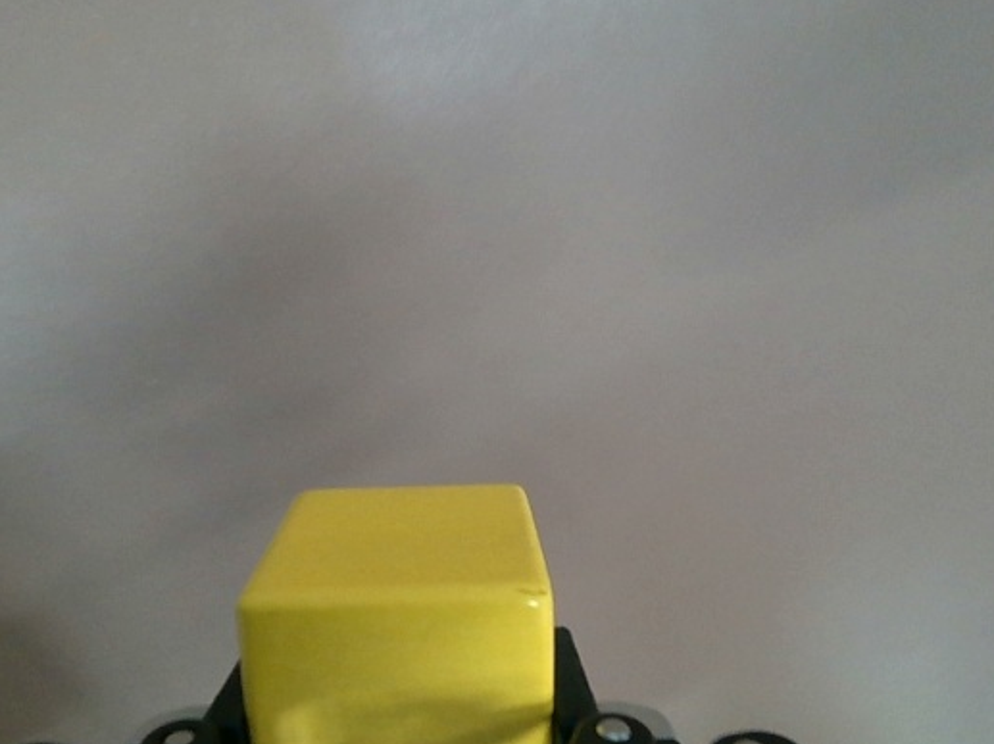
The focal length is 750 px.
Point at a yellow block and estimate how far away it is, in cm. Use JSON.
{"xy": [395, 604], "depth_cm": 11.5}
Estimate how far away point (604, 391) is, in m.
0.384
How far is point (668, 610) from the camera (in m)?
0.441
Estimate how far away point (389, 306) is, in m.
0.360
